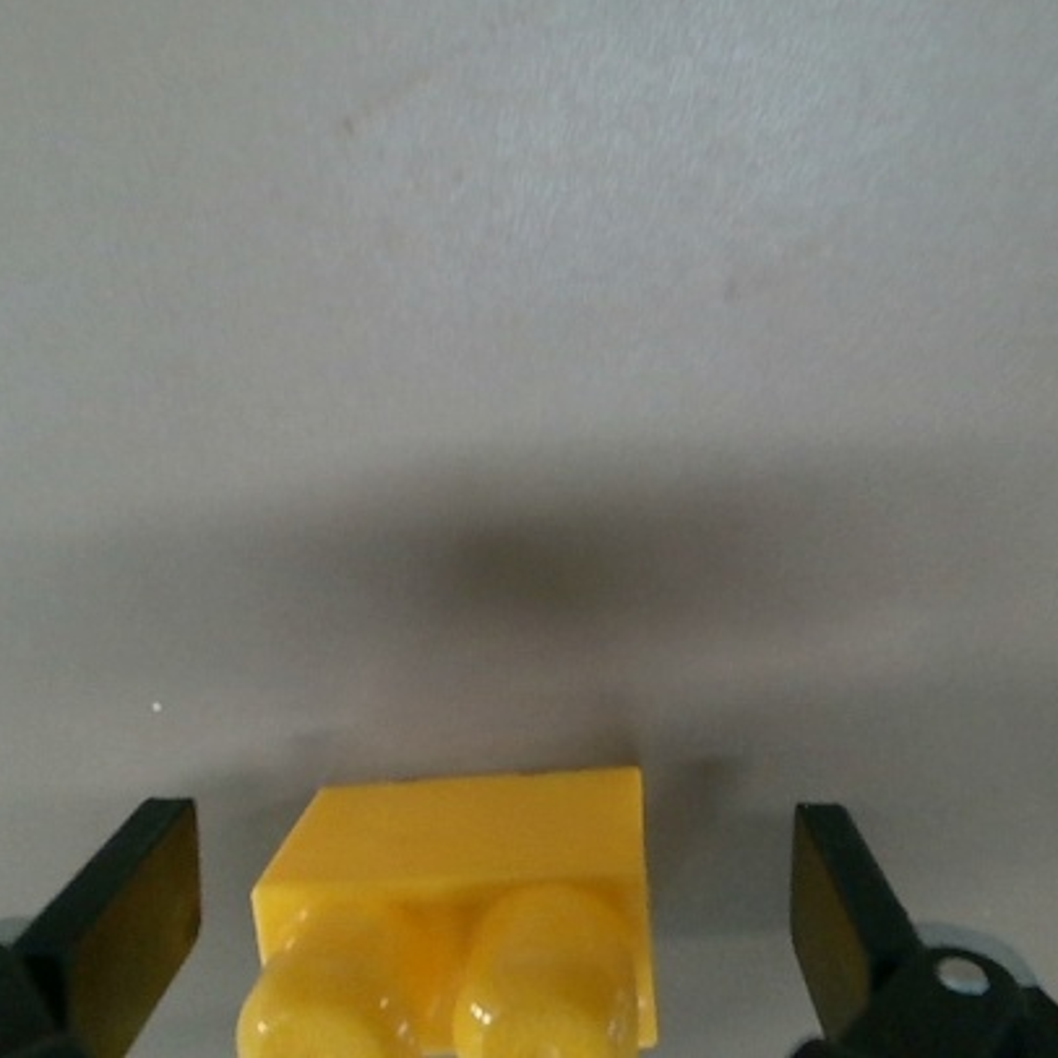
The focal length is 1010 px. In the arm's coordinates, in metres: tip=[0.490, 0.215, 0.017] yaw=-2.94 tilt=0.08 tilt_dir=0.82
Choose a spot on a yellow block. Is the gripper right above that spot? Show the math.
Yellow block: pixel (436, 915)
Going straight down, the gripper lands at: (505, 802)
Error right in the picture ≈ -0.009 m
Error up in the picture ≈ -0.010 m
Picture right, in the arm's axes = (cos(yaw), sin(yaw)) = (cos(-2.94), sin(-2.94)) = (-0.980, -0.200)
Picture up, in the arm's axes = (-sin(yaw), cos(yaw)) = (0.200, -0.980)
Move = error right × picture right + error up × picture up = -0.009 × (-0.980, -0.200) + (-0.010) × (0.200, -0.980) = (0.007, 0.012) m
Goal = tip + move = (0.490, 0.215) + (0.007, 0.012) = (0.497, 0.227) m
Length of the move = √(0.007² + 0.012²) = 0.014 m
Lined up (within 0.02 m)? 0.014 < 0.02, so yes
